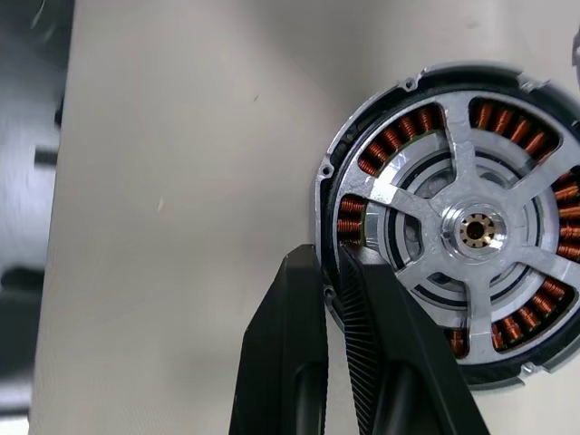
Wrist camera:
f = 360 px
What distance is the spot at (286, 161) from the camera at? A rough figure will do. Close to 13 centimeters.
Report the depth value at the spot at (151, 154). A rough figure will do. About 12 centimeters.
How far is the spot at (138, 127) from where the picture was taken? A rough figure will do. That's 12 centimeters.
how far is it the spot at (151, 154) to the spot at (193, 210)
A rough figure will do. I'd say 2 centimeters.
What's the distance from my viewpoint to the spot at (193, 210)? A rough figure will do. About 12 centimeters.
distance camera the spot at (179, 294)
A rough figure will do. 12 centimeters from the camera.
